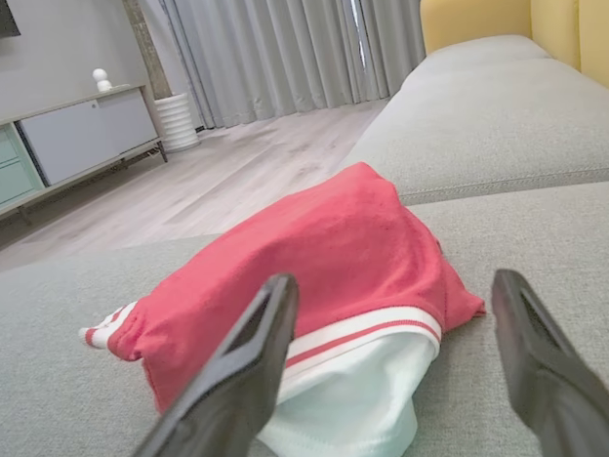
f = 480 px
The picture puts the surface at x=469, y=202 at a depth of 0.47 meters.
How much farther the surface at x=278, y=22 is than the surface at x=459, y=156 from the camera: 3.12 meters.
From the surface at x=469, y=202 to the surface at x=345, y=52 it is 3.51 meters.
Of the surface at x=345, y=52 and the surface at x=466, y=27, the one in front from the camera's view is the surface at x=466, y=27.
